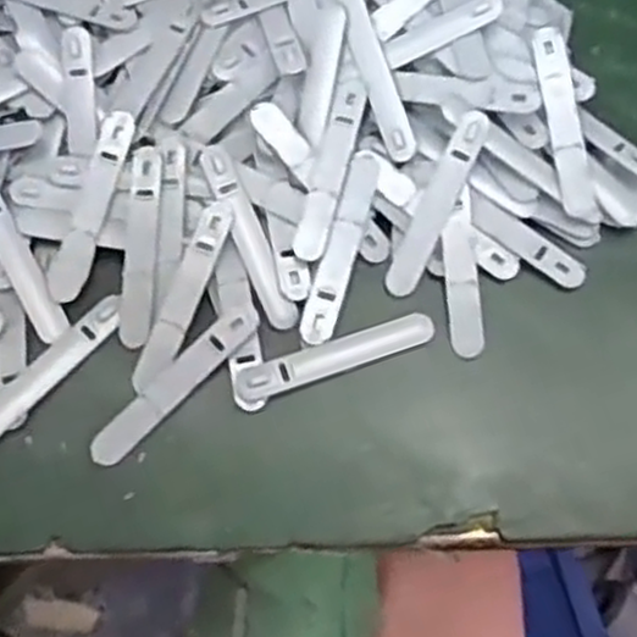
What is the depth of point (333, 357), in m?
0.405
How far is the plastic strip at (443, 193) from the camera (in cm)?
41.6
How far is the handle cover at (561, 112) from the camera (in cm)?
43.4
